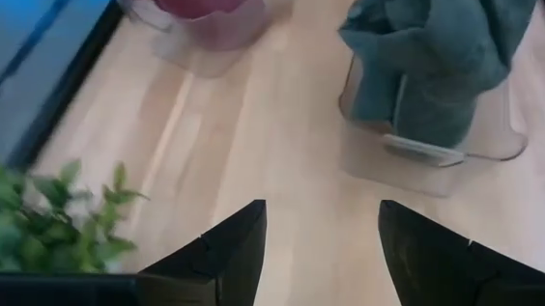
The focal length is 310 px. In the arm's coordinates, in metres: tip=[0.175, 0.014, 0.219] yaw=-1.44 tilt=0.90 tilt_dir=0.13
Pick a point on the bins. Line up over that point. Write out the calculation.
Bins: at (431, 150)
Where the gripper would land: (297, 302)
Gap right in the picture ~ 0.155 m
Gap up in the picture ~ 0.157 m
Picture right, in the arm's axes = (cos(yaw), sin(yaw)) = (cos(-1.44), sin(-1.44)) = (0.130, -0.991)
Picture up, in the arm's axes = (-sin(yaw), cos(yaw)) = (0.991, 0.130)
Move = gap right * picture right + gap up * picture up = 0.155 * (0.130, -0.991) + 0.157 * (0.991, 0.130) = (0.176, -0.133) m
Target = tip + move = (0.175, 0.014) + (0.176, -0.133) = (0.351, -0.119) m
Length of the move = sqrt(0.176**2 + (-0.133)**2) = 0.221 m
Lined up already (within 0.02 m)? 0.221 >= 0.02, so no
